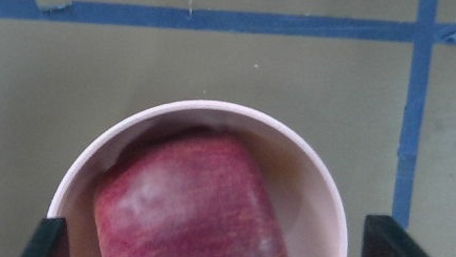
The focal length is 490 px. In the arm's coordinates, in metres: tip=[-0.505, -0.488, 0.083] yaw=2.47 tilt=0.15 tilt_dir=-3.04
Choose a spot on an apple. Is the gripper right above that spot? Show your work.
Apple: at (194, 250)
Going straight down, the gripper lands at: (205, 216)
Error right in the picture ≈ -0.005 m
Error up in the picture ≈ -0.012 m
Picture right, in the arm's axes = (cos(yaw), sin(yaw)) = (cos(2.47), sin(2.47)) = (-0.783, 0.622)
Picture up, in the arm's axes = (-sin(yaw), cos(yaw)) = (-0.622, -0.783)
Move = error right * picture right + error up * picture up = -0.005 * (-0.783, 0.622) + (-0.012) * (-0.622, -0.783) = (0.011, 0.006) m
Goal = tip + move = (-0.505, -0.488) + (0.011, 0.006) = (-0.494, -0.482) m
Length of the move = sqrt(0.011^2 + 0.006^2) = 0.013 m
Lined up (within 0.02 m)? 0.013 < 0.02, so yes
